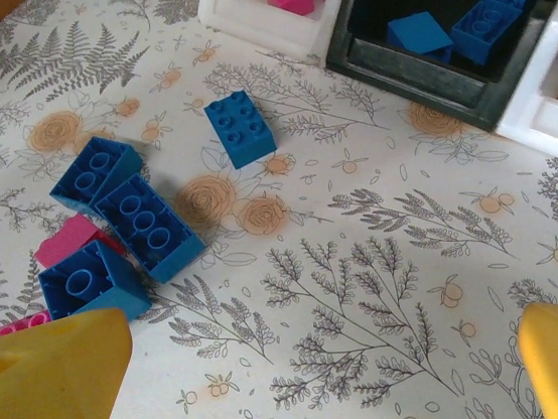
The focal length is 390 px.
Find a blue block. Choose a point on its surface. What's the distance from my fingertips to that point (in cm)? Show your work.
Where the fingertips would meet: pixel (325, 326), depth ~ 9.3 cm
Blue block: pixel (244, 134), depth ~ 25.9 cm
Ahead = object depth - fingertip depth = 25.9 - 9.3 = 16.6 cm
Right of the fingertips ~ -5.1 cm
Down from the fingertips ~ -6.4 cm
Straight-line distance = sqrt(ahead**2 + right**2 + down**2) = sqrt(16.6**2 + (-5.1)**2 + (-6.4)**2) = 18.5 cm
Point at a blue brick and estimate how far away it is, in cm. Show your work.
Pixel: (106, 162)
Opposite edges: (73, 209), (122, 144)
Apparent size = sqrt((122 - 73)**2 + (209 - 144)**2) = 81 px
Real size ~ 5.1 cm
Depth = focal length * real size / apparent size = 390 * 5.1 / 81 = 24.6 cm
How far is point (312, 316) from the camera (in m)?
0.212
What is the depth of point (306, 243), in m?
0.235
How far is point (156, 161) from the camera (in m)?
0.279
